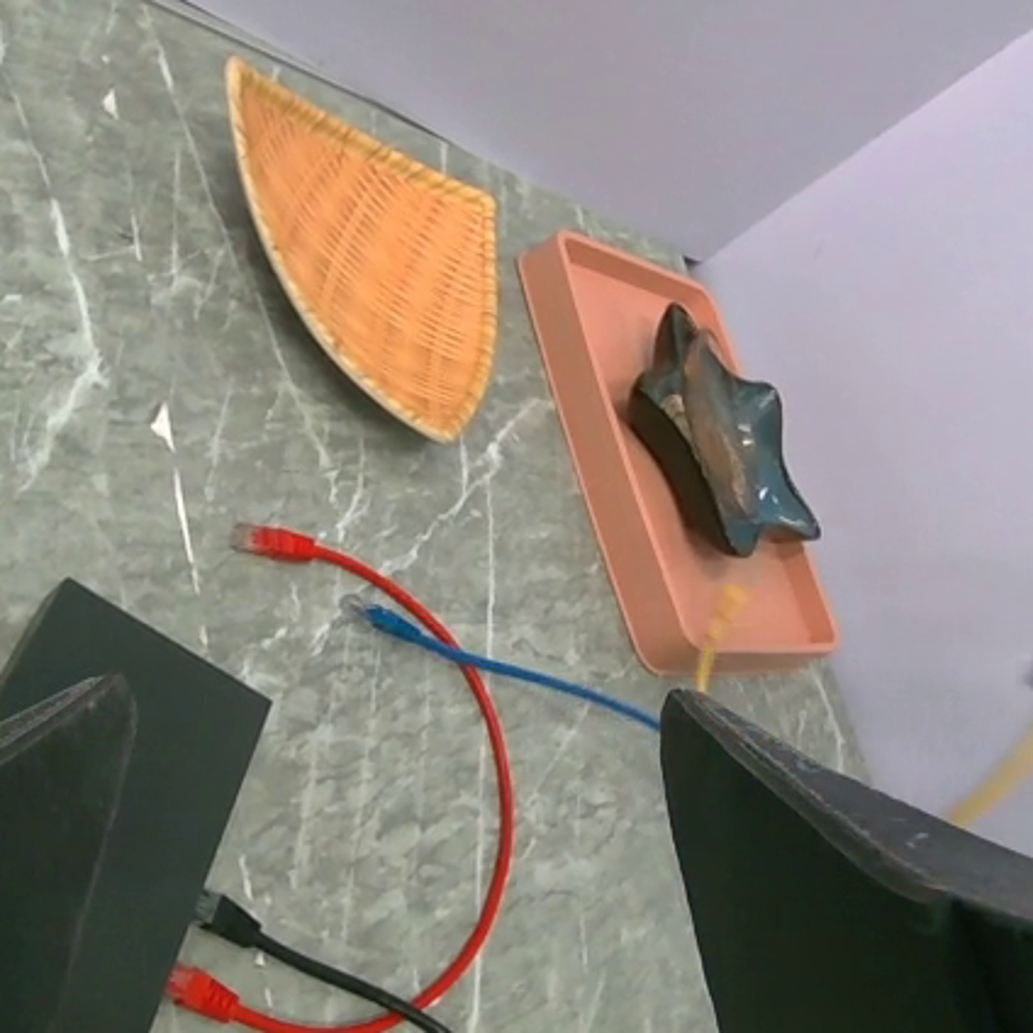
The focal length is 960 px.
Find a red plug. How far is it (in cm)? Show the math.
Position in the image: (196, 987)
Edges: (172, 979), (239, 1008)
Size in the image = sqrt((239 - 172)^2 + (1008 - 979)^2) = 73 px
Physical size ≈ 2.8 cm
Depth = focal length * physical size / size in the image = 960 * 2.8 / 73 = 36.8 cm
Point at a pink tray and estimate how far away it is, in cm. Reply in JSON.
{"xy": [595, 298], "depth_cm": 74.5}
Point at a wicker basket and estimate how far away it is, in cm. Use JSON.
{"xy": [378, 244], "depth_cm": 59.9}
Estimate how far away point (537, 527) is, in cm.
61.5
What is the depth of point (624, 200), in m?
0.855
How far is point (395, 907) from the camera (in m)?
0.439
